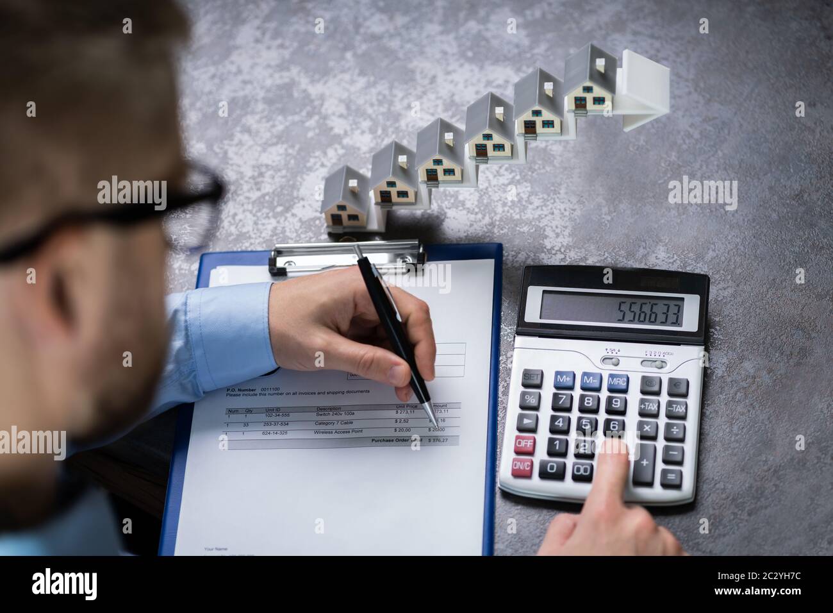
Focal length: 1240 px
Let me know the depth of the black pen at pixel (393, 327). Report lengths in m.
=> 0.841 meters
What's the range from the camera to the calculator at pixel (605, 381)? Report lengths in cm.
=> 83.1 centimeters
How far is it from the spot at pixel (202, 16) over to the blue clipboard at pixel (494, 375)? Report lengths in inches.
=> 19.0 inches
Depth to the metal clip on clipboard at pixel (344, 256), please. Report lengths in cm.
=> 93.2 centimeters
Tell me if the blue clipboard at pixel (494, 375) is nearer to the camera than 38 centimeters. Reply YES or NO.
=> NO
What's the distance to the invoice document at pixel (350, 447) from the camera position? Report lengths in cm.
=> 85.1 centimeters
